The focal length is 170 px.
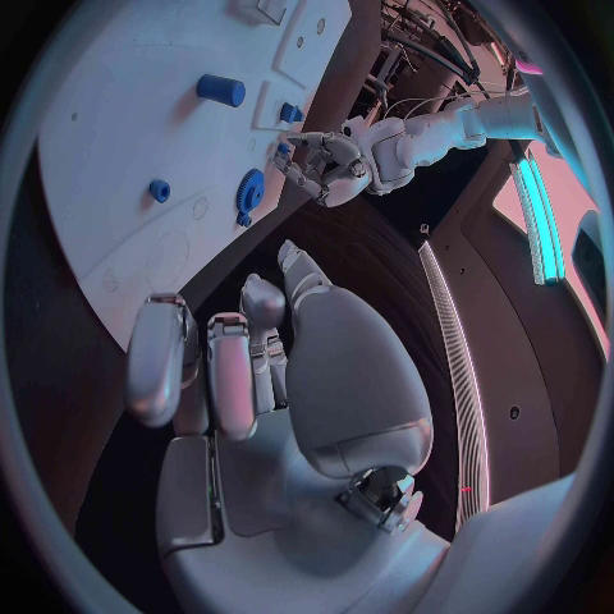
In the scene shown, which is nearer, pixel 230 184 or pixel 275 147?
pixel 230 184

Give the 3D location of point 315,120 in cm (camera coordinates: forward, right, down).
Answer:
(31.8, 3.0, -35.1)

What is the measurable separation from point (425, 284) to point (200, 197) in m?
2.60

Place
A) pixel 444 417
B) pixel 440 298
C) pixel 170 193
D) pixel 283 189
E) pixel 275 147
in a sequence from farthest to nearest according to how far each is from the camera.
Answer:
pixel 440 298 > pixel 444 417 > pixel 283 189 > pixel 275 147 > pixel 170 193

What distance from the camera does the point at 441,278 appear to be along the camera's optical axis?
2077 mm

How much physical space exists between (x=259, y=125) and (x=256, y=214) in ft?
0.54

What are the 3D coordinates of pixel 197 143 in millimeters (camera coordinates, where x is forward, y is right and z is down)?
(117, -98, -122)

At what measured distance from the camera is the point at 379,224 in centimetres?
214.5

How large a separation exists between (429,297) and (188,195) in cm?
245.5

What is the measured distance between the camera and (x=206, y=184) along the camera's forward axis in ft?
0.53

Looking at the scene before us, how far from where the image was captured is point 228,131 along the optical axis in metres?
0.14

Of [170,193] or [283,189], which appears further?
[283,189]

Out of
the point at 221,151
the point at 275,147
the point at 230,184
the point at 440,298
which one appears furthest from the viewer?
the point at 440,298

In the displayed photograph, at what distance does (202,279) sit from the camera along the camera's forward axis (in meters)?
0.27

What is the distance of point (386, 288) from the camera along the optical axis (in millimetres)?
1333

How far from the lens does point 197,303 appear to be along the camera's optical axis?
0.28 meters

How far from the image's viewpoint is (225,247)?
0.29 metres

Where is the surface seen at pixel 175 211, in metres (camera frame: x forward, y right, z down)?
(0.138, -0.129, -0.078)

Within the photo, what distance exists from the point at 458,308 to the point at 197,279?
2547mm

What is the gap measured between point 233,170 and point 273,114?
0.08m

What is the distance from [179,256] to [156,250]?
0.04 meters

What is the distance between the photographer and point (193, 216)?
168 millimetres

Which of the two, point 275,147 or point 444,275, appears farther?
point 444,275
